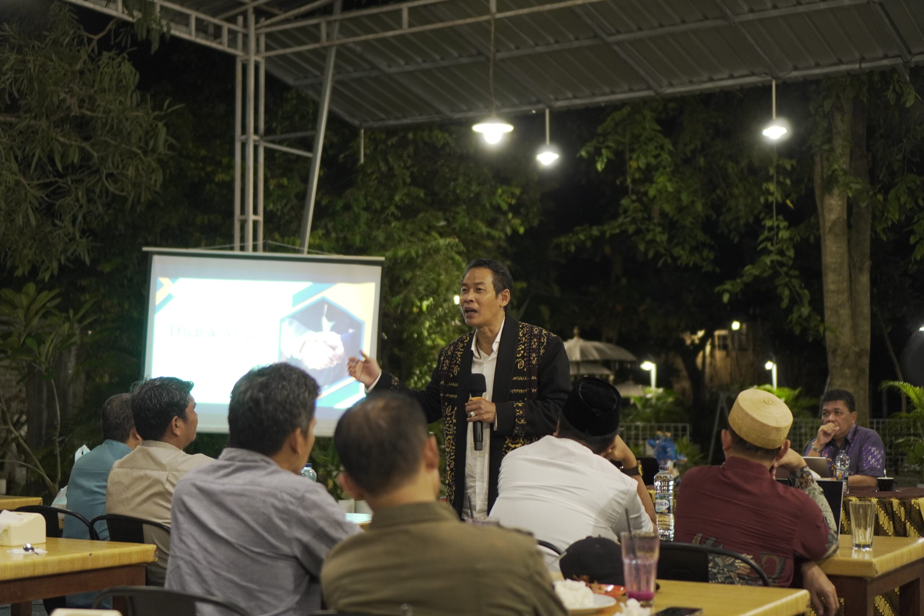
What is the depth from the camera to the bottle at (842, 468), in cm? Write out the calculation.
Edges: (845, 450), (843, 490)
True span across the line of sight ≈ 20.8 cm
Apparent span = √((845 − 843)² + (490 − 450)²) = 40 px
Focal length ≈ 1330 px
Depth = focal length × true span / apparent span = 1330 × 20.8 / 40 = 691.6 cm
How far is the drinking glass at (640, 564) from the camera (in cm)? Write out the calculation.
Edges: (641, 530), (641, 605)
True span across the line of sight ≈ 15.5 cm
Apparent span = 605 − 530 = 75 px
Depth = focal length × true span / apparent span = 1330 × 15.5 / 75 = 274.9 cm
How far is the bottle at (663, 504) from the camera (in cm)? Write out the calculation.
Edges: (664, 469), (663, 540)
True span across the line of sight ≈ 22.6 cm
Apparent span = √((664 − 663)² + (540 − 469)²) = 71 px
Depth = focal length × true span / apparent span = 1330 × 22.6 / 71 = 423.4 cm
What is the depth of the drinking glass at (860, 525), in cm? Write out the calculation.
Edges: (862, 501), (862, 557)
True span across the line of sight ≈ 17.0 cm
Apparent span = 557 − 501 = 56 px
Depth = focal length × true span / apparent span = 1330 × 17.0 / 56 = 403.8 cm
